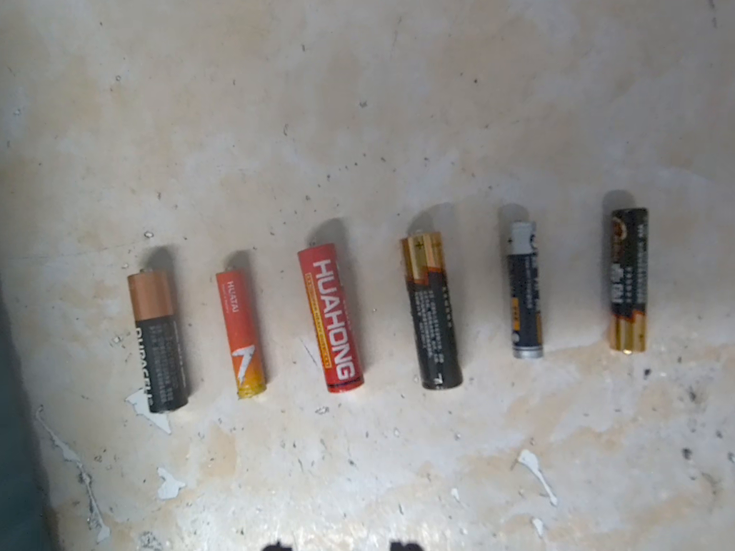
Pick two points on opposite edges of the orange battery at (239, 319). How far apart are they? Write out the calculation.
Actual size: about 4.3 cm
Edge pixels: (230, 270), (253, 395)
Size in the image = sqrt((253 - 230)^2 + (395 - 270)^2) = 127 px
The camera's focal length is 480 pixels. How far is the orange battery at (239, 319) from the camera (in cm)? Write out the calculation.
Depth = focal length * actual size / size in the image = 480 * 4.3 / 127 = 16.3 cm
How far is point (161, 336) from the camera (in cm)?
17.3
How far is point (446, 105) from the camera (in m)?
0.165
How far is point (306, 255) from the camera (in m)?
0.163
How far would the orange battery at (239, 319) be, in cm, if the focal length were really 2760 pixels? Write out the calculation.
Depth = focal length * actual size / size in the image = 2760 * 4.3 / 127 = 93.4 cm
